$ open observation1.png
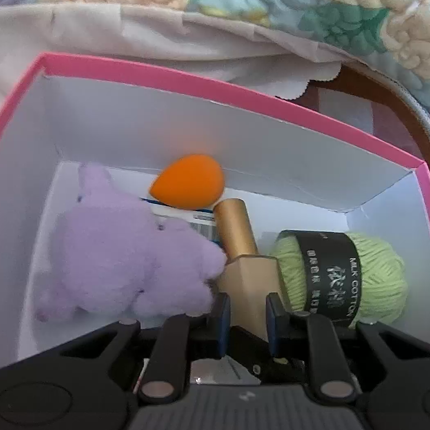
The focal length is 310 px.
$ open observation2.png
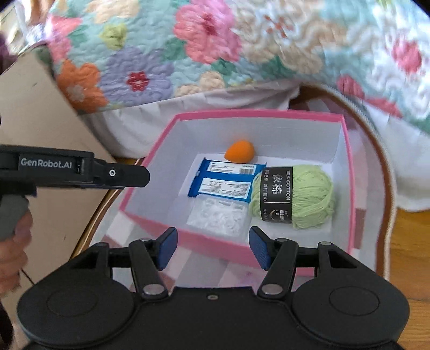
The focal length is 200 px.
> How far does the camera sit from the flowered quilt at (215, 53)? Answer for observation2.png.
0.295m
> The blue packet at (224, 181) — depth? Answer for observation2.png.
0.337m
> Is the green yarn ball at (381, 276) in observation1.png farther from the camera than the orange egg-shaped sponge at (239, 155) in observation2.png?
no
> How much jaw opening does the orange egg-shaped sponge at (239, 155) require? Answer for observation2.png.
0.050m
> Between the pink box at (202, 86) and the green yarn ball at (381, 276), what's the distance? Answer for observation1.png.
0.163m
